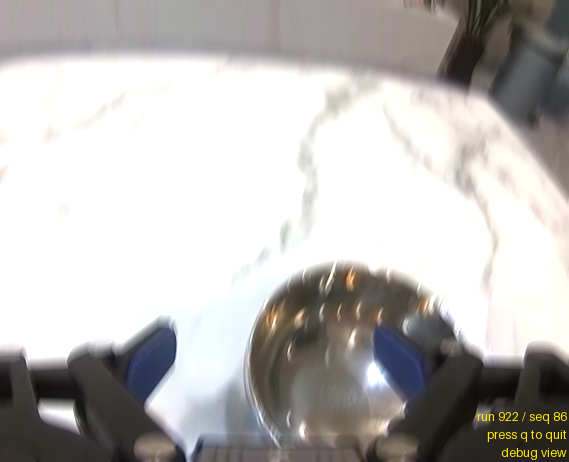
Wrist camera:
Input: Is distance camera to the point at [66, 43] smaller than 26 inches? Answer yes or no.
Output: No.
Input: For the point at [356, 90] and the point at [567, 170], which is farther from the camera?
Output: The point at [567, 170].
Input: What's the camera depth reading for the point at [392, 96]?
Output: Approximately 21.1 inches.
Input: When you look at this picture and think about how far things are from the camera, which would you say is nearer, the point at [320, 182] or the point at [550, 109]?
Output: The point at [320, 182].
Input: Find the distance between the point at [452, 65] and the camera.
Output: Approximately 64.8 inches.
